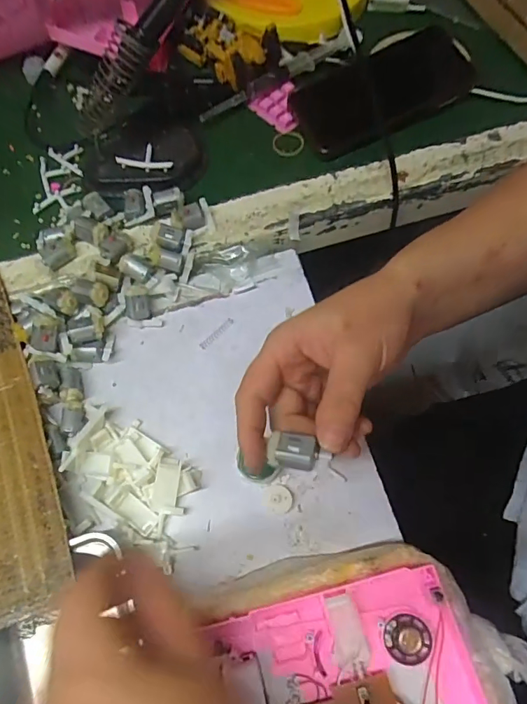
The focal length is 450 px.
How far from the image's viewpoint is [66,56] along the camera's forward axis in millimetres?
495

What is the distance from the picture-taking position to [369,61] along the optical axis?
1.597ft

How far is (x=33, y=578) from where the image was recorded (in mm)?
265

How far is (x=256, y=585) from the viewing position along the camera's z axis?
0.919 feet

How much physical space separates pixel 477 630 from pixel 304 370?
19.6 centimetres

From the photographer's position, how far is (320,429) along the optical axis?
0.243 m

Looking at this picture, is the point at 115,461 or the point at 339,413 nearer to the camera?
the point at 339,413

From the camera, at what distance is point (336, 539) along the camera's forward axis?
1.057 feet

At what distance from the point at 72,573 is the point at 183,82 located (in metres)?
0.480

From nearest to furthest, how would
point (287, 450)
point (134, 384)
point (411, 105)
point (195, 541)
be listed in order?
1. point (287, 450)
2. point (195, 541)
3. point (134, 384)
4. point (411, 105)

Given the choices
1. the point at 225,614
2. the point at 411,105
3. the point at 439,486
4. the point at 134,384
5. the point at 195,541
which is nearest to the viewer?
the point at 225,614

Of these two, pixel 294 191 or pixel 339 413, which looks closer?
pixel 339 413

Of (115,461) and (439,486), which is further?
(439,486)

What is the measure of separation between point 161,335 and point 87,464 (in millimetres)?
126

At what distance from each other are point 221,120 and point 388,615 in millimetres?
460

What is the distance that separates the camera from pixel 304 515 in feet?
1.077

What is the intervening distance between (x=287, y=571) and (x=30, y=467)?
19.7 cm

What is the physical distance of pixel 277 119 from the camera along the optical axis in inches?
18.97

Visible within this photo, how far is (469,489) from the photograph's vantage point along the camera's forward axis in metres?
0.408

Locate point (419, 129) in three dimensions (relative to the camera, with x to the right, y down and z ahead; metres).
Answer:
(0.150, -0.212, 0.483)

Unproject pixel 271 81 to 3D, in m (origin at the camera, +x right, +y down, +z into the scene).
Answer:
(0.005, -0.265, 0.485)

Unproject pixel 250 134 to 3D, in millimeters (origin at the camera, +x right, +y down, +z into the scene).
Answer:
(-16, -213, 479)

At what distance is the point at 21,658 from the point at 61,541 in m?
0.088
